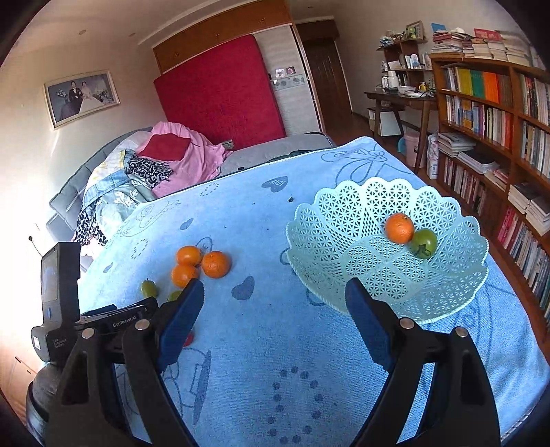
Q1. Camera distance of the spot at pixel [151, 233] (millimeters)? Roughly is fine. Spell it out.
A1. four hundred fifty-three millimetres

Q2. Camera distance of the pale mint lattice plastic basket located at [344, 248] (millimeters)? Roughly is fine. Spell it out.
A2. two hundred forty-nine millimetres

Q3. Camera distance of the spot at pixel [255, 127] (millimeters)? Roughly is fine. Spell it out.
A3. two thousand eight hundred eighty-one millimetres

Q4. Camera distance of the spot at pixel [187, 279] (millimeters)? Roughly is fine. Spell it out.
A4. two hundred seventy-four millimetres

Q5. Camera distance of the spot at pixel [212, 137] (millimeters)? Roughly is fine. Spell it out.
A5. three thousand three millimetres

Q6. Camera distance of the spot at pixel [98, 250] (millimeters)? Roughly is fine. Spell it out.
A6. nine hundred sixty-six millimetres

